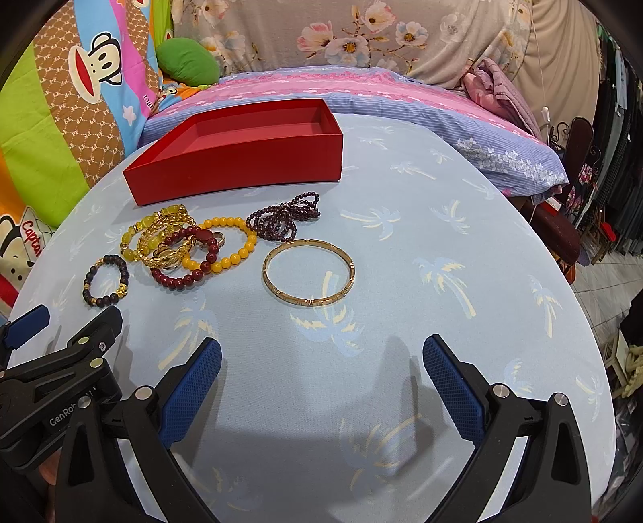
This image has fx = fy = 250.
Which is at a greater distance from the camera, the spot at (400, 114) or the spot at (272, 343)?
spot at (400, 114)
Which is at a greater distance from the camera, the spot at (474, 406) or the spot at (259, 371)?
spot at (259, 371)
Which is at a greater distance from the camera, the spot at (219, 398) or the spot at (212, 141)?
spot at (212, 141)
So how far away from us is the spot at (159, 347) in this picture? Measure in millimeters.
124
Please compute the straight-line distance between the spot at (259, 371) and the spot at (219, 398). Measure in millimeters.
27
Give me the direct distance from the spot at (400, 114) to the spot at (159, 347). Measure in millimeters.
592
